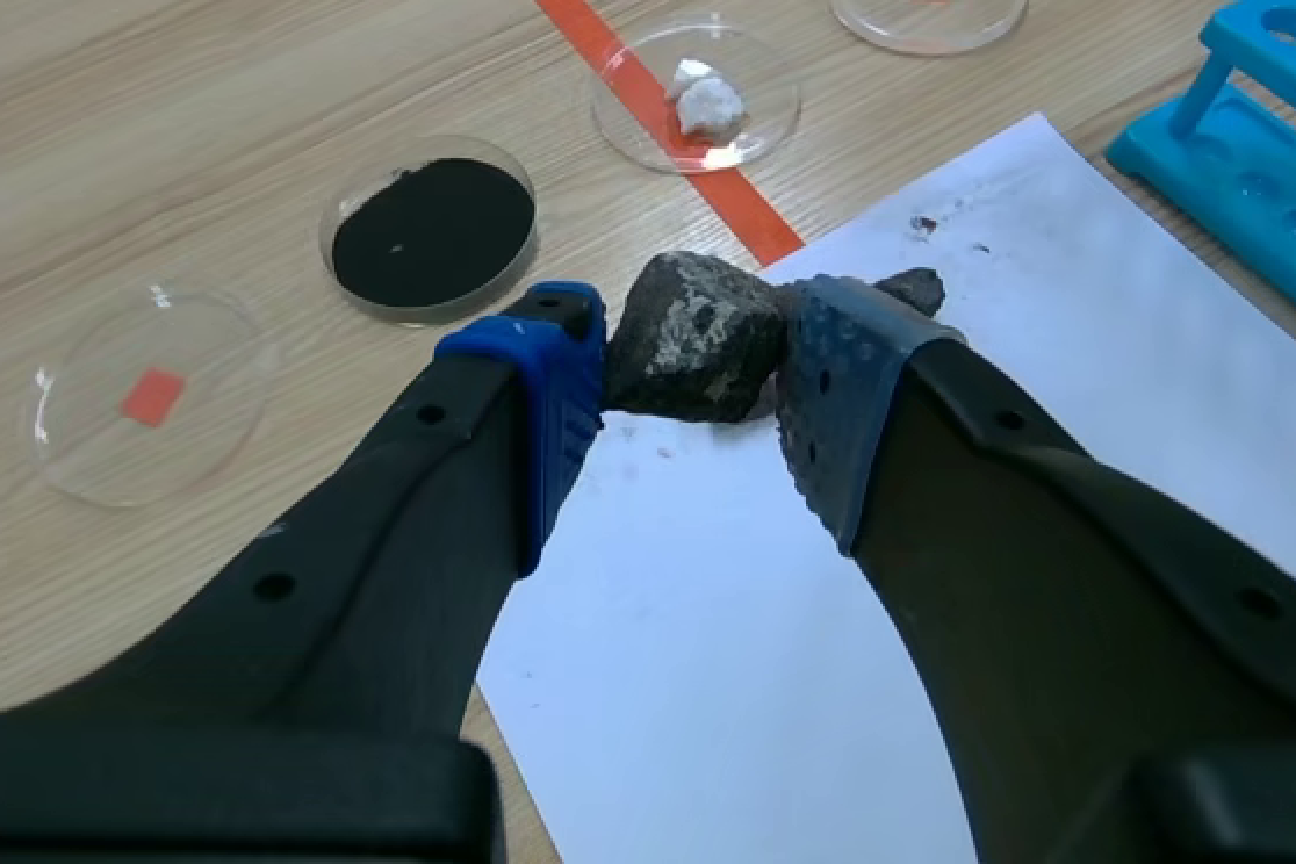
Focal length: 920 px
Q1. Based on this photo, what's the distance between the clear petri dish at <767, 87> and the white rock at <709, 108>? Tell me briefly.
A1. roughly 3.7 centimeters

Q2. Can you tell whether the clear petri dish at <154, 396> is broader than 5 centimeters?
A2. Yes

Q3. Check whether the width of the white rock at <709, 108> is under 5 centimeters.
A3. Yes

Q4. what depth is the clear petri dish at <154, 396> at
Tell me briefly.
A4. Looks like 34.0 centimeters.

